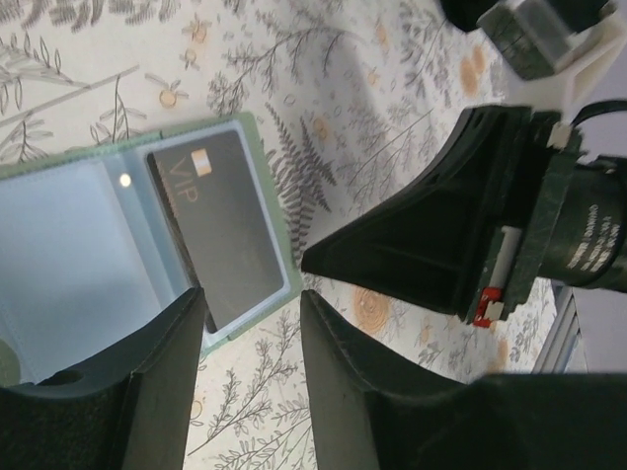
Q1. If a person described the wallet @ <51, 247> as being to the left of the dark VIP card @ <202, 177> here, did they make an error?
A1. no

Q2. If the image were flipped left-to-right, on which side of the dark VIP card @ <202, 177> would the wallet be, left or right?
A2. right

